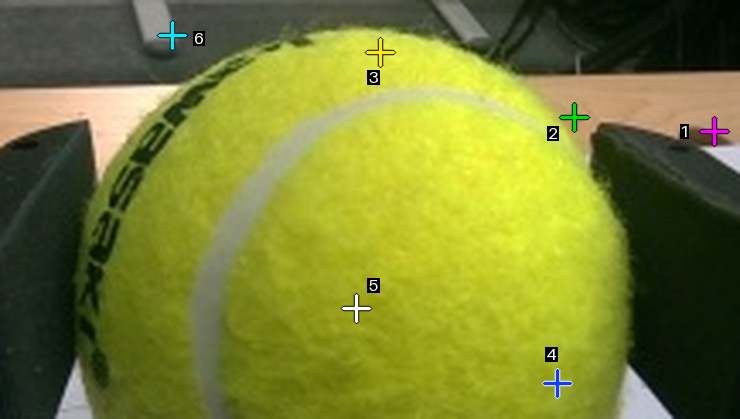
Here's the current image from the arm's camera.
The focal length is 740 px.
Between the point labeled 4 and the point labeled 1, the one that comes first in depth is the point labeled 4.
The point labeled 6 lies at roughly 60 inches from the camera.
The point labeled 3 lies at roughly 3 inches from the camera.
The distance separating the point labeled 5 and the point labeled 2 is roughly 19 inches.
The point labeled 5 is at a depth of 2 inches.
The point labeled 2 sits 20 inches from the camera.
